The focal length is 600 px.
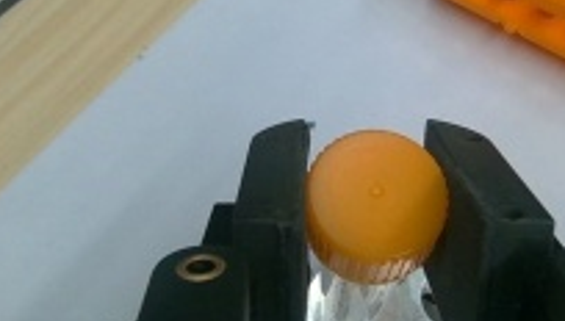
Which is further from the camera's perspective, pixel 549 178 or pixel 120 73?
pixel 120 73

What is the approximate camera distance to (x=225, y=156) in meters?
0.29

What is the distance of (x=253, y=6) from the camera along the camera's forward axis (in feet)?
1.08

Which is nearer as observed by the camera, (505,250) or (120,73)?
(505,250)

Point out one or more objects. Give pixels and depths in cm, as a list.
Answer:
- tube (375,206): 8.7 cm

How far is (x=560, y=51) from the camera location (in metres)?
0.30

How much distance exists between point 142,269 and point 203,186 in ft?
0.15

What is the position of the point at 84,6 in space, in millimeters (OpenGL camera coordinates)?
(-117, 91, -357)

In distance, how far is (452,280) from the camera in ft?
0.28

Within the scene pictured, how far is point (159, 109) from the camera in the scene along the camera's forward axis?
301 millimetres

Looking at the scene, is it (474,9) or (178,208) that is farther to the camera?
(474,9)

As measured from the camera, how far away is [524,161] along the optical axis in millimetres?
288

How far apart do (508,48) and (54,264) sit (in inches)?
9.84

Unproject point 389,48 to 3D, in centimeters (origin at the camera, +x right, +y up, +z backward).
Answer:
(5.7, 6.0, -31.8)

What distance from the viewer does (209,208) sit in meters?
0.28

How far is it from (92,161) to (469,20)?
211mm

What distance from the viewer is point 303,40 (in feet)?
1.05

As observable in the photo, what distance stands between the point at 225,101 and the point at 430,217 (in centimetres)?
22.5
